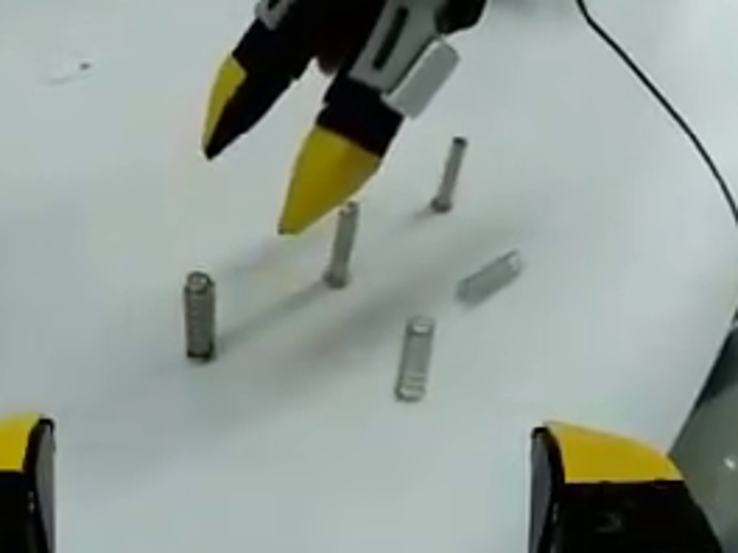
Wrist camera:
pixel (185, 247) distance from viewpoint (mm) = 364
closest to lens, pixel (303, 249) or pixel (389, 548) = pixel (389, 548)
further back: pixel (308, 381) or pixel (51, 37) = pixel (51, 37)
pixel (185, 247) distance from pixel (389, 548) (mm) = 223
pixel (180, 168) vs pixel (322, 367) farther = pixel (180, 168)
